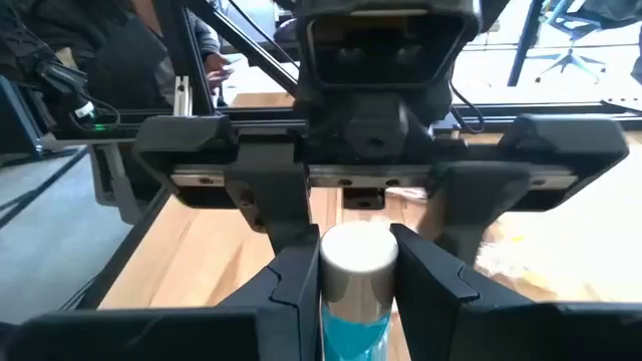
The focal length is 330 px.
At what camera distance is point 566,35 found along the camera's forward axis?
260.6cm

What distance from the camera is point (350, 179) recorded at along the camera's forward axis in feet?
0.467

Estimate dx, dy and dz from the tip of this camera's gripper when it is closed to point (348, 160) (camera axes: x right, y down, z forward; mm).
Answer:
(-2, -26, 26)

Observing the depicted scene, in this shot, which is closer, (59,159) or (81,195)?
(81,195)

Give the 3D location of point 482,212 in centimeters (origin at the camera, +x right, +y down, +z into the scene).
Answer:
(5.7, 1.2, 11.9)

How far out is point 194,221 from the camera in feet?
1.290

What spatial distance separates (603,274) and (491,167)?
11.99 inches

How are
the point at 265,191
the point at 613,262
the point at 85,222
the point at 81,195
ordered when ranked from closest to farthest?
the point at 265,191, the point at 613,262, the point at 85,222, the point at 81,195

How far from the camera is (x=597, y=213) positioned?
374 millimetres

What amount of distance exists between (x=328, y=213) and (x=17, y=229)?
1897mm

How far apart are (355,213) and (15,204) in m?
2.122

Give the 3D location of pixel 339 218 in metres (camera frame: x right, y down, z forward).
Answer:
(0.015, 0.045, 0.386)

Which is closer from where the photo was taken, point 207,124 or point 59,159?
point 207,124

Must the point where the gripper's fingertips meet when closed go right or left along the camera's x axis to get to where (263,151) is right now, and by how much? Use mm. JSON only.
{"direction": "left", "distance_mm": 34}

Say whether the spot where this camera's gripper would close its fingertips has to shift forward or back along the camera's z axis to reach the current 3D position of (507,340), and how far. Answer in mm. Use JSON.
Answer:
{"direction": "back", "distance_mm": 64}

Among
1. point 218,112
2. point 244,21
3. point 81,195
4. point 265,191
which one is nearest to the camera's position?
point 265,191

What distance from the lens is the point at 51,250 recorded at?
4.697 feet

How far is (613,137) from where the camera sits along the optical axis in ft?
0.372

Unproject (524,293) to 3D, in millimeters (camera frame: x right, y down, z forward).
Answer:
(182, 105, 298)

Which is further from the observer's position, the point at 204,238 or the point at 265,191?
the point at 204,238

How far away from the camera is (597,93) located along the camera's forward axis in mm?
584

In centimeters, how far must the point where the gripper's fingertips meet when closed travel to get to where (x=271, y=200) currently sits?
3.5

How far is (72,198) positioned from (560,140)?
2.162 meters

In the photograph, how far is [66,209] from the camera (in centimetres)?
164.5

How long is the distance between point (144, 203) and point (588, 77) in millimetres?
3251

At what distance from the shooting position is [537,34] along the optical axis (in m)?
2.199

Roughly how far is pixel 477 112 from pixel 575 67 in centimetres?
296.3
